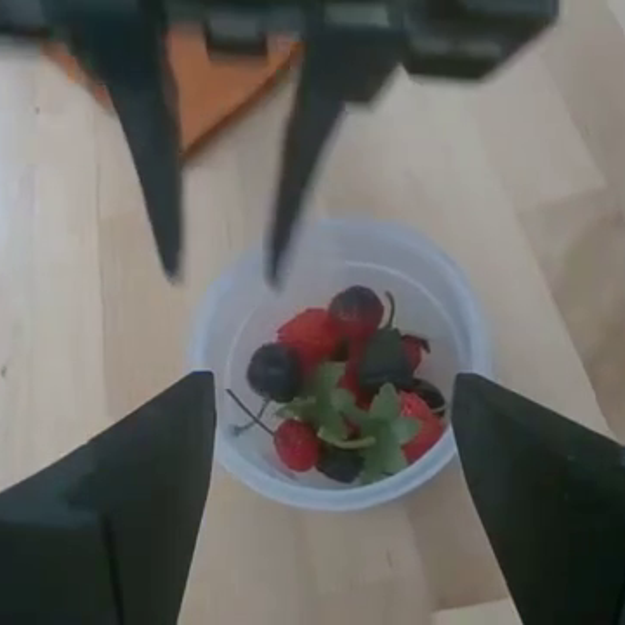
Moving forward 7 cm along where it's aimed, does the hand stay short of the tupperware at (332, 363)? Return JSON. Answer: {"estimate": true}
